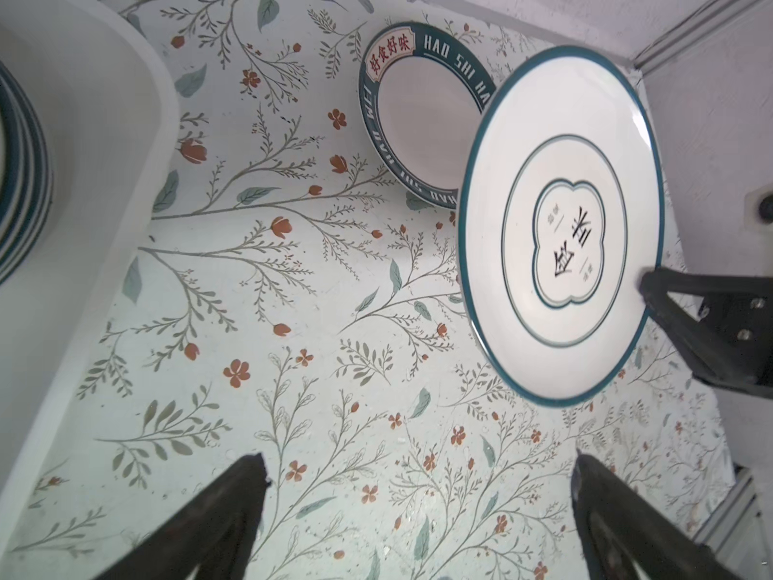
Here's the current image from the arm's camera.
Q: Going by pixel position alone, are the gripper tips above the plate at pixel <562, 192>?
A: No
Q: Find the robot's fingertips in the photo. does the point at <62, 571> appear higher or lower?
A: Lower
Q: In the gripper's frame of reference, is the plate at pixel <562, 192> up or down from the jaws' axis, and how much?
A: 5.1 centimeters up
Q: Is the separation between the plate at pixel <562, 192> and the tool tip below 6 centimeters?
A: No
